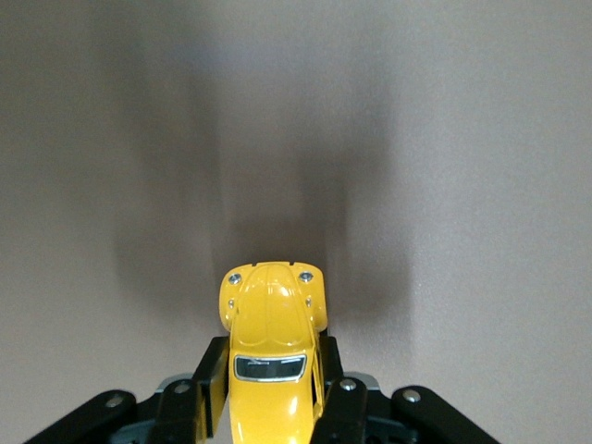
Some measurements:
car pixel ... (273, 310)
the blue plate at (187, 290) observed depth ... Blue plate not visible
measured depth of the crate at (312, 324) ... Can't see any crate
the surface at (520, 204) → the surface at (401, 68) length ... 78 mm
